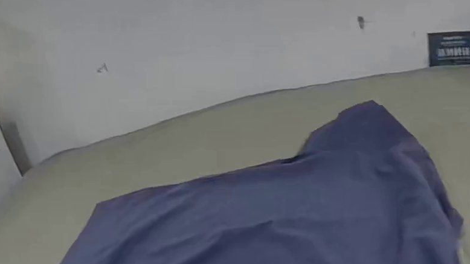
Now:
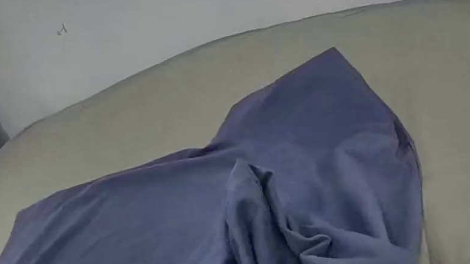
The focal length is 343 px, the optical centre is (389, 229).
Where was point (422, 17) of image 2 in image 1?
[427, 84]
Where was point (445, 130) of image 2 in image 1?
[458, 164]
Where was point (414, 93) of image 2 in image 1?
[433, 141]
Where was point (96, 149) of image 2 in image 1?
[163, 173]
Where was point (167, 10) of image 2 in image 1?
[206, 64]
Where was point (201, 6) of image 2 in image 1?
[237, 64]
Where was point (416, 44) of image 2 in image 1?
[428, 107]
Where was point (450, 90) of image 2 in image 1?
[458, 139]
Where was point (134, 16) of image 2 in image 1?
[175, 66]
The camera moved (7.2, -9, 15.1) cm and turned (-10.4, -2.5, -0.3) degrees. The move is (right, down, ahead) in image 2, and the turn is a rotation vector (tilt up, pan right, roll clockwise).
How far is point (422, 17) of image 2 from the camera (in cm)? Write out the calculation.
In image 1: (427, 84)
Lens distortion: too large to triangulate
Depth ~ 62.2 cm
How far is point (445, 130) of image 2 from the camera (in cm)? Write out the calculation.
In image 1: (458, 164)
Lens distortion: small
With the camera's turn undone = (458, 164) rotated by (10.4, 2.5, 0.3) degrees = (478, 96)
Disparity in y = 96 - 130 = -34 px
Pixels from centre = 96 - 229 = -133 px
Depth = (focal length * move down - pixels from centre * move ahead) / disparity = (343 * (-9) - (-133) * 15.1) / (-34) = (-3087 - (-2008.3)) / (-34) = -1078.7 / (-34) = 31.7 cm
